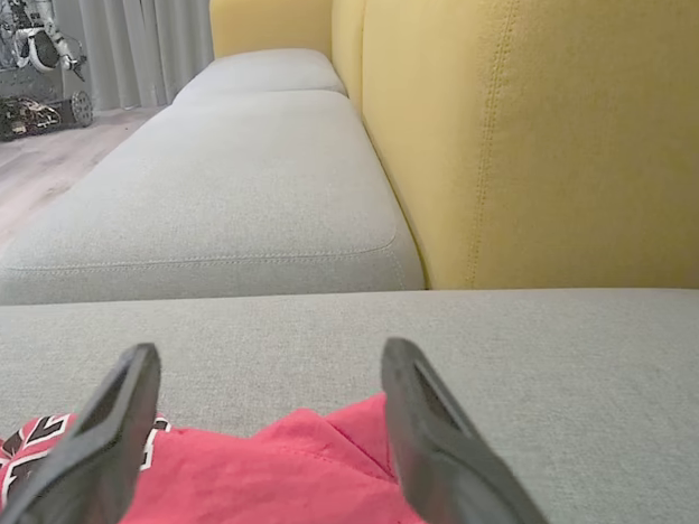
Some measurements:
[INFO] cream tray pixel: no cream tray in this image
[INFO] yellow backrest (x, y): (x=576, y=92)
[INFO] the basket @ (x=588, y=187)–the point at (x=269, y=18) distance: not in frame
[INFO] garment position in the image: (x=240, y=516)
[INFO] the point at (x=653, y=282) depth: 63.6 centimeters
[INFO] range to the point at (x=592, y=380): 36.6 centimeters
